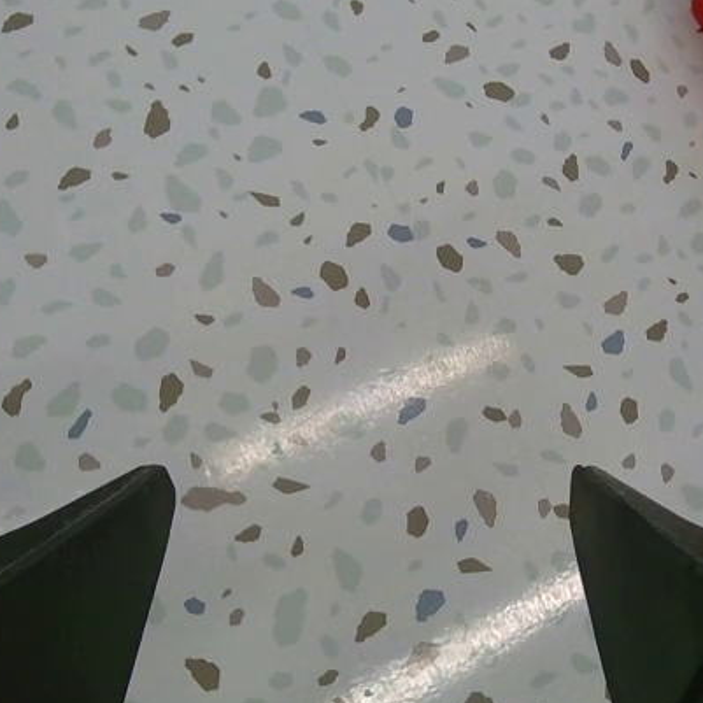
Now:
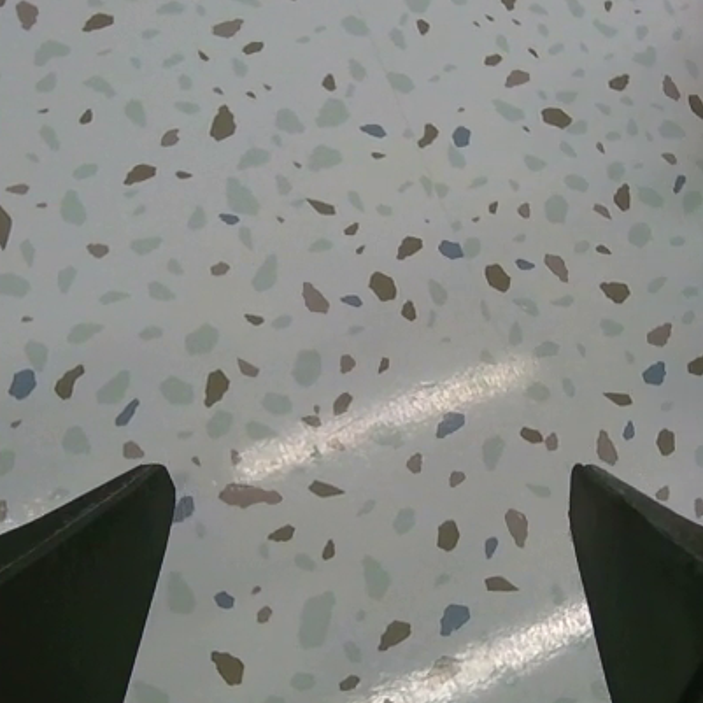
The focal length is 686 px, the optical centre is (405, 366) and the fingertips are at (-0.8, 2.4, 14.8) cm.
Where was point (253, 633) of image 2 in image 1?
[227, 636]
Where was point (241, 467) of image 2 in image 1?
[201, 470]
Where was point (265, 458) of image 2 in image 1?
[226, 459]
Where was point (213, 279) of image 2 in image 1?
[158, 281]
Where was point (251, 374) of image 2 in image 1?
[205, 375]
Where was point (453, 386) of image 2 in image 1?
[412, 371]
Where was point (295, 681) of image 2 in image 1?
[273, 680]
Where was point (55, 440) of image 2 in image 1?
[6, 459]
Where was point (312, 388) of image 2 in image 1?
[269, 384]
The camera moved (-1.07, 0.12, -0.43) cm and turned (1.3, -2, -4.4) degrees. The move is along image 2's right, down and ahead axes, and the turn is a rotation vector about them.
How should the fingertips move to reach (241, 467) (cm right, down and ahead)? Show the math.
In image 1: (201, 470)
Lens distortion: small
With the camera's turn undone = (201, 470) rotated by (-1.3, 2, 4.4) degrees = (218, 470)
Parallax in x = 218 - 241 = -23 px
Pixels from centre = 218 - 405 = -187 px
Depth = (focal length * move right - pixels from centre * move ahead) / parallax = (686 * (-1.07) - (-187) * (-0.43)) / (-23) = (-734.02 - 80.41) / (-23) = -814.43 / (-23) = 35.4 cm
Right of the camera = (x - centre x) * depth / focal length = (241 - 405) * 35.4 / 686 = -8.5 cm
Down from the camera = (y - centre y) * depth / focal length = (467 - 366) * 35.4 / 686 = 5.2 cm
From the fingertips = (right, down, depth) - fingertips = (-8.5, 5.2, 35.4) - (-0.8, 2.4, 14.8) = (-7.7, 2.8, 20.6) cm
Between the fingers? no
